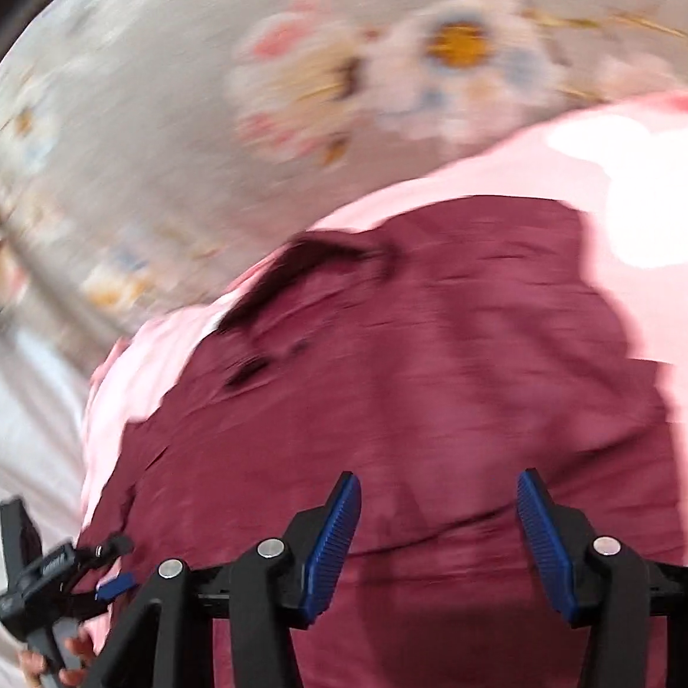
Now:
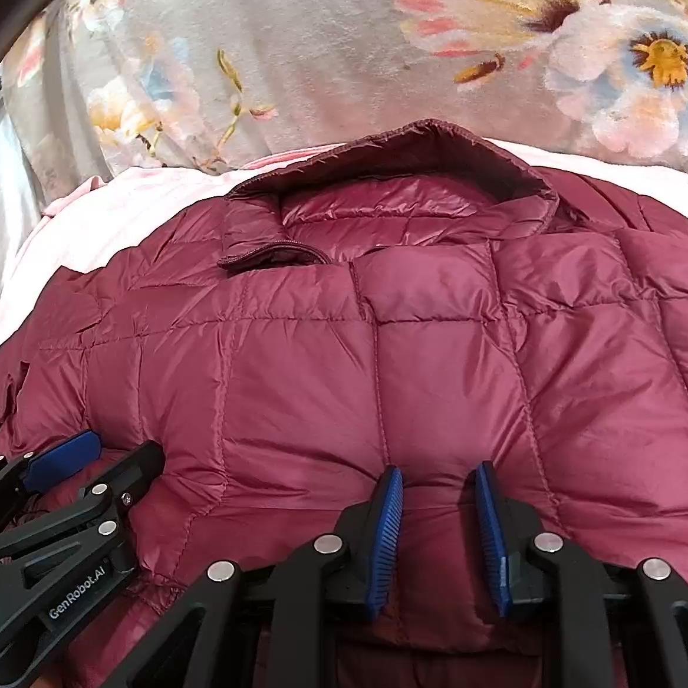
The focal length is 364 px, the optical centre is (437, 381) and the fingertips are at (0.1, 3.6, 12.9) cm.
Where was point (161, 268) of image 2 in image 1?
[195, 397]
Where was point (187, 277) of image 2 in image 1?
[212, 398]
